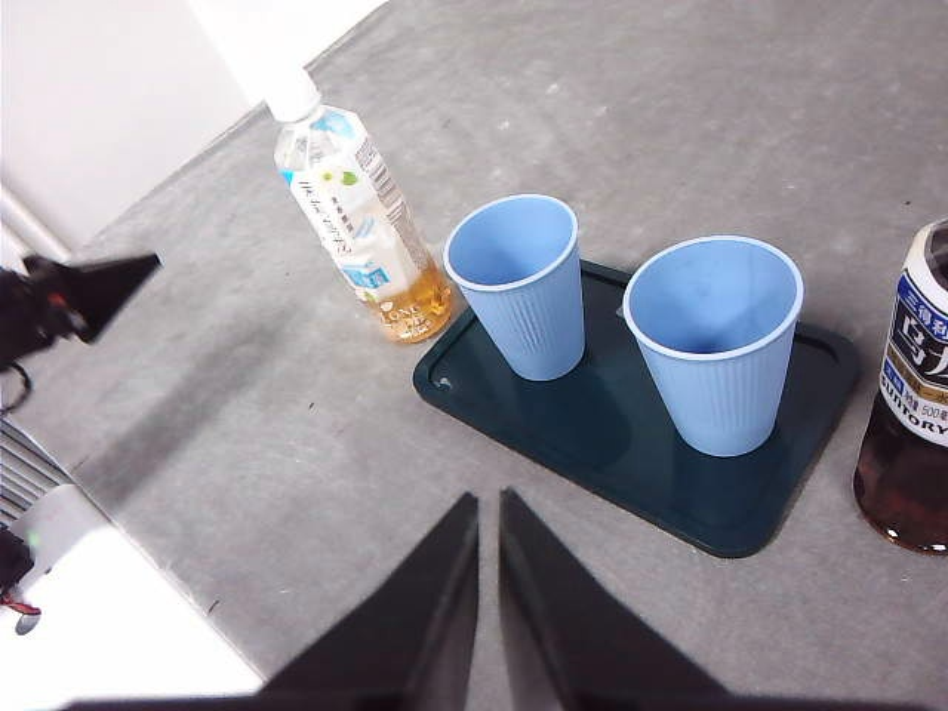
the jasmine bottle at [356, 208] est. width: 6 cm
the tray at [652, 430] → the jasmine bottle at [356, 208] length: 24 cm
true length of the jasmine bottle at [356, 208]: 21 cm
